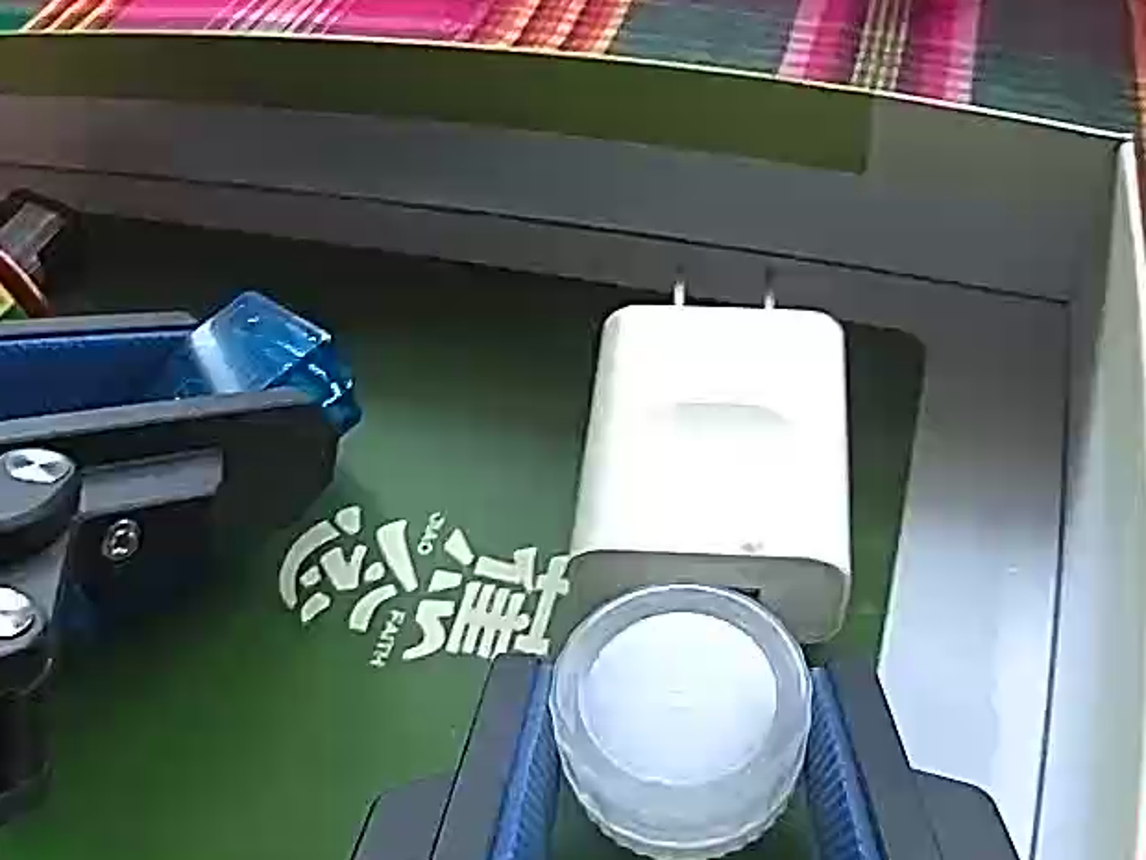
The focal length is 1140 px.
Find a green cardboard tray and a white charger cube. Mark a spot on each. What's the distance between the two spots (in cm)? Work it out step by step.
Green cardboard tray: pixel (230, 737), depth ≈ 13.5 cm
White charger cube: pixel (723, 411), depth ≈ 13.9 cm
Gap across the image ≈ 7.6 cm
Depth gap = 13.9 - 13.5 = 0.4 cm
Straight-line distance = sqrt(gap across the image^2 + depth gap^2) = sqrt(7.6^2 + 0.4^2) = 7.6 cm
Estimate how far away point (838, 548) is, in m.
0.128
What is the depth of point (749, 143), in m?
0.166
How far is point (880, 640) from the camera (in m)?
0.141
